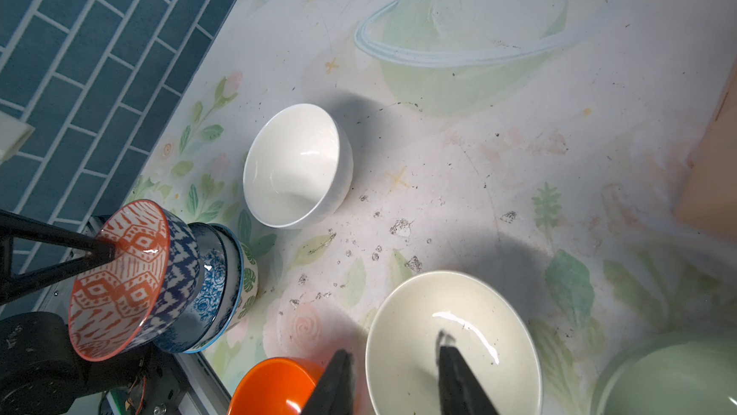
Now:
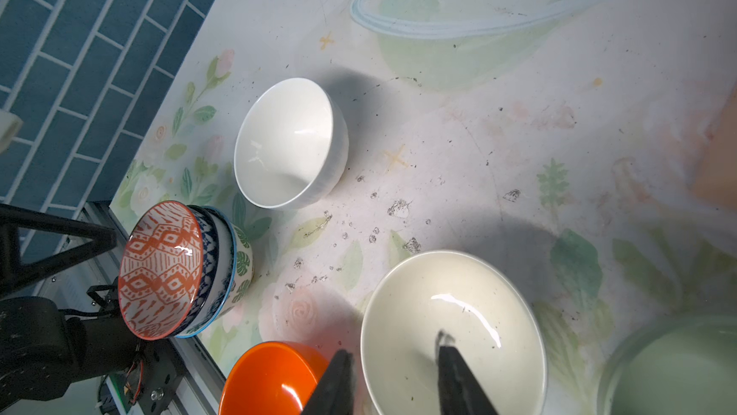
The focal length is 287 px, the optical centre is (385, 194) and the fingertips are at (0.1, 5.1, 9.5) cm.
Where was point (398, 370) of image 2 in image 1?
[401, 386]
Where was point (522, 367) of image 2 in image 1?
[519, 382]
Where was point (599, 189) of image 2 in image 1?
[590, 212]
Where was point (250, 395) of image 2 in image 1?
[255, 411]
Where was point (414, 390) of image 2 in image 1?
[416, 405]
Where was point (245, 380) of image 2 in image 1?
[250, 396]
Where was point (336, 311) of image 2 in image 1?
[339, 327]
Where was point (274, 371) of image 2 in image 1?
[279, 387]
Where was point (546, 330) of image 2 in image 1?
[541, 347]
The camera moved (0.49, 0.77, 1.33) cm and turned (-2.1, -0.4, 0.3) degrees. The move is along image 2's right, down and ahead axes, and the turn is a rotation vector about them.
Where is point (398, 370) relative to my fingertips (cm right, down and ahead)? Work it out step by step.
In image 1: (401, 386)
Lens distortion: small
With the camera's turn undone = (401, 386) rotated by (2.1, 0.4, -0.3) degrees = (404, 371)
Parallax in x = 404 - 398 = 6 px, too small to triangulate
Depth ≈ 21.7 cm
Right of the camera ≈ 0.9 cm
Down from the camera ≈ 12.4 cm
Offset = (right, down, depth) - fingertips = (0.9, 12.4, 21.7) - (0.1, 5.1, 9.5) = (0.8, 7.3, 12.2) cm
Would the fingertips close on that exact spot? no
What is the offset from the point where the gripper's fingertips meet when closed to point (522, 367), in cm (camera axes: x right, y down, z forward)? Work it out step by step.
In image 1: (519, 382)
Lens distortion: small
With the camera's turn undone = (519, 382) rotated by (2.1, 0.4, -0.3) degrees = (519, 367)
Parallax in x = 519 - 522 = -3 px, too small to triangulate
Depth ≈ 18.3 cm
Right of the camera ≈ 8.7 cm
Down from the camera ≈ 10.2 cm
Offset = (right, down, depth) - fingertips = (8.7, 10.2, 18.3) - (0.1, 5.1, 9.5) = (8.6, 5.1, 8.8) cm
Would the fingertips close on that exact spot? no
